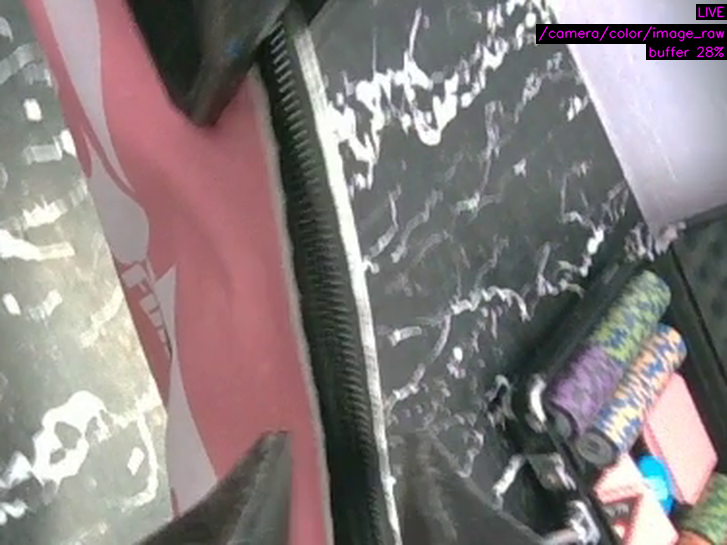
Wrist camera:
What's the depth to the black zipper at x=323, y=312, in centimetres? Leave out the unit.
15.6

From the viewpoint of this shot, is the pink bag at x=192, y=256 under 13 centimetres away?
No

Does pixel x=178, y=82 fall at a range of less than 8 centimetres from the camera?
No

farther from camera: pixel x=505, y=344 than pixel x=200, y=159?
Yes

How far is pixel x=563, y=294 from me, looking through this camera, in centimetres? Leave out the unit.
64.1

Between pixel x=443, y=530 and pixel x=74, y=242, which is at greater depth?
pixel x=74, y=242

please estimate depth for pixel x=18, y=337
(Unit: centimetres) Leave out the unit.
36.1

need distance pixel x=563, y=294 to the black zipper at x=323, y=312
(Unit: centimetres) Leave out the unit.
51.1

